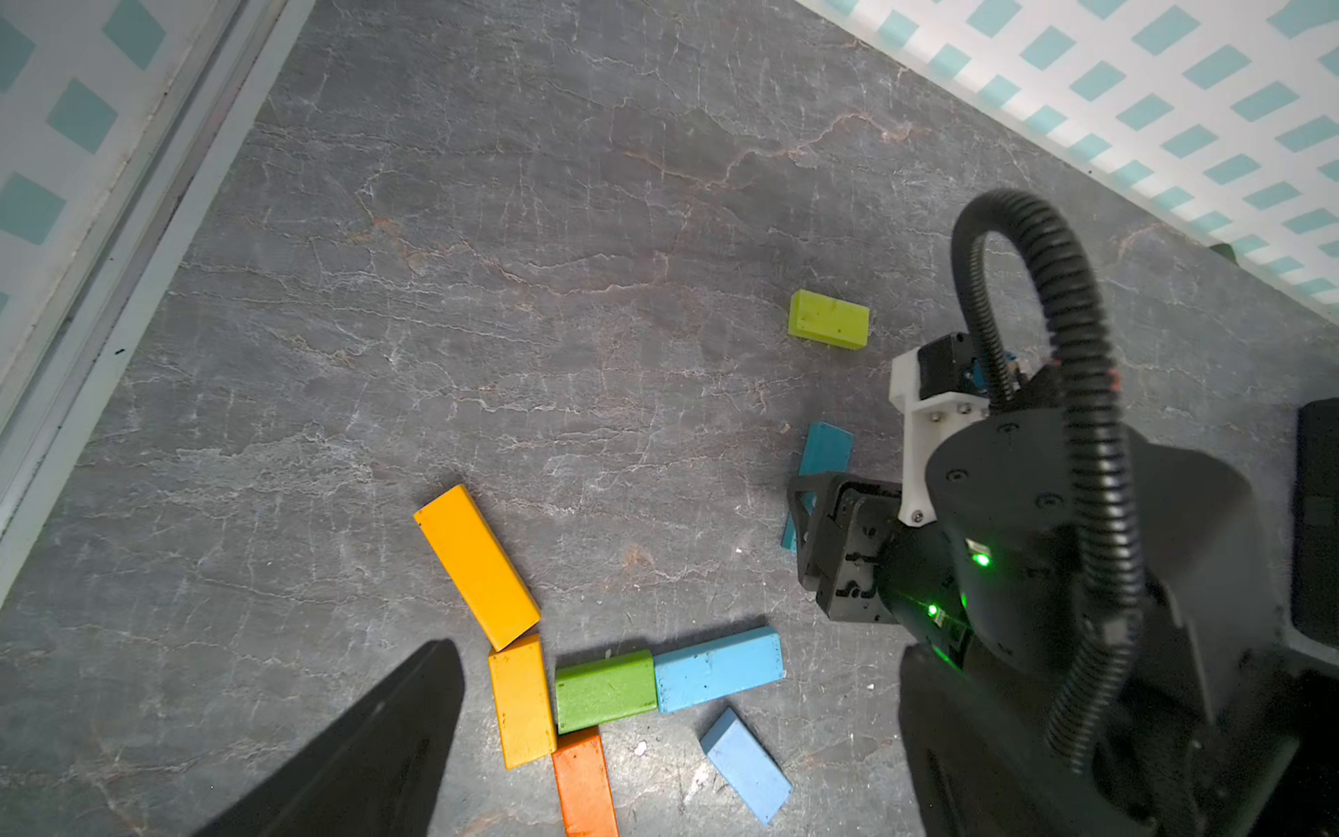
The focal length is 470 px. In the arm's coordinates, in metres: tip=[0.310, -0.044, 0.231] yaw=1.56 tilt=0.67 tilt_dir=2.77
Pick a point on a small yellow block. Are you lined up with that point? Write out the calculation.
Small yellow block: pixel (830, 321)
Spot straight below the gripper: (585, 540)
Error right in the picture ≈ 0.175 m
Error up in the picture ≈ 0.147 m
Picture right, in the arm's axes = (cos(yaw), sin(yaw)) = (cos(1.56), sin(1.56)) = (0.011, 1.000)
Picture up, in the arm's axes = (-sin(yaw), cos(yaw)) = (-1.000, 0.011)
Move = error right × picture right + error up × picture up = 0.175 × (0.011, 1.000) + 0.147 × (-1.000, 0.011) = (-0.145, 0.177) m
Target = tip + move = (0.310, -0.044) + (-0.145, 0.177) = (0.165, 0.133) m
Length of the move = √((-0.145)² + 0.177²) = 0.229 m
Lined up (within 0.02 m)? 0.229 ≥ 0.02, so no
